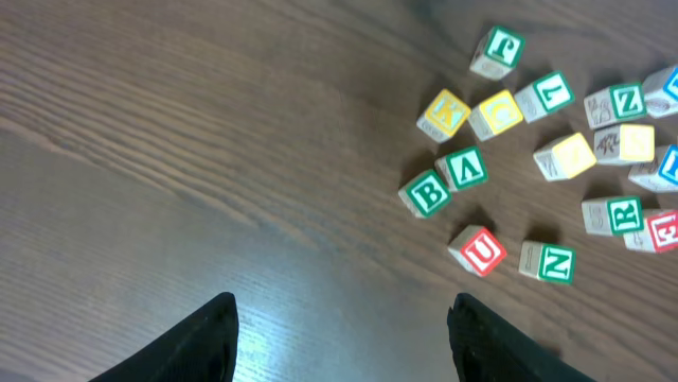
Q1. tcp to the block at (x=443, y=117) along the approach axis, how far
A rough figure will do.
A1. 22 cm.

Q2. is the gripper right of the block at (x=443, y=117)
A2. No.

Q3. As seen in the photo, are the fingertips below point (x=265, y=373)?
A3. No.

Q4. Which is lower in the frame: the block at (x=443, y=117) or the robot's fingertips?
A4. The robot's fingertips.

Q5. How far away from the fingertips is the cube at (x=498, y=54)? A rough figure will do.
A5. 28 cm.

